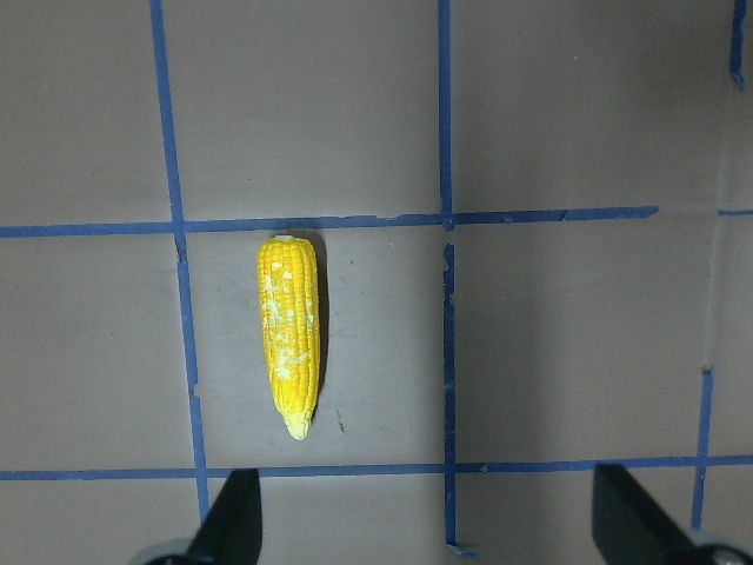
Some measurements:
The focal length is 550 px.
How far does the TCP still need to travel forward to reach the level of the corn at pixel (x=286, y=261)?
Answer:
11.1 inches more.
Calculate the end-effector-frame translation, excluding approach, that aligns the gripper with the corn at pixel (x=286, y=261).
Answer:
The offset is 3.5 inches to the left and 1.7 inches up.
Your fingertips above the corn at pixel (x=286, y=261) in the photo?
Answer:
No.
